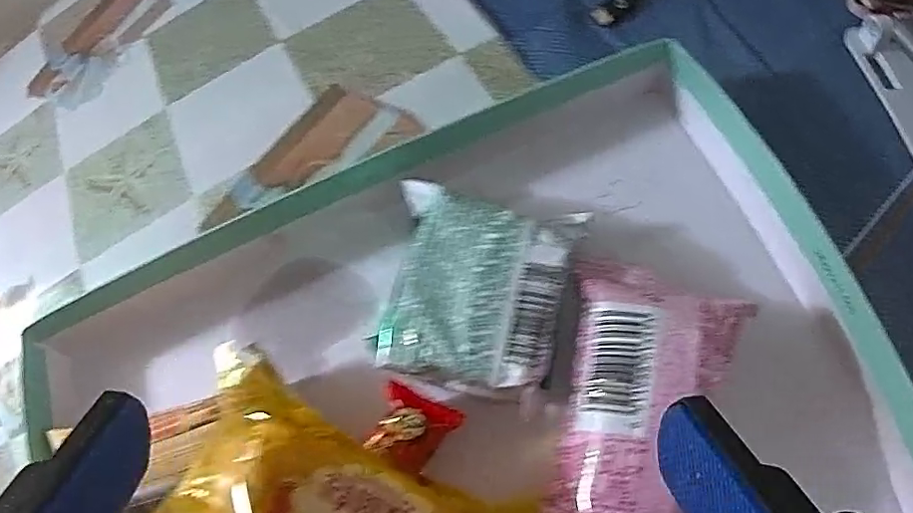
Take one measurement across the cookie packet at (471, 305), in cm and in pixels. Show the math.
Real size: about 6.1 cm
Edges: (454, 387), (494, 205)
Size in the image = sqrt((494 - 454)^2 + (387 - 205)^2) = 186 px
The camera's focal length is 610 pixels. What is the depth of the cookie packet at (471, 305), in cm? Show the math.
Distance from the camera = focal length * real size / size in the image = 610 * 6.1 / 186 = 20.0 cm
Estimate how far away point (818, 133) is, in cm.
22.5
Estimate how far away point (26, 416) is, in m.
0.199
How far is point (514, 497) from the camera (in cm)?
18.7
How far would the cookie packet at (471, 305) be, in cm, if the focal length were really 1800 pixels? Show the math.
Distance from the camera = focal length * real size / size in the image = 1800 * 6.1 / 186 = 59.0 cm
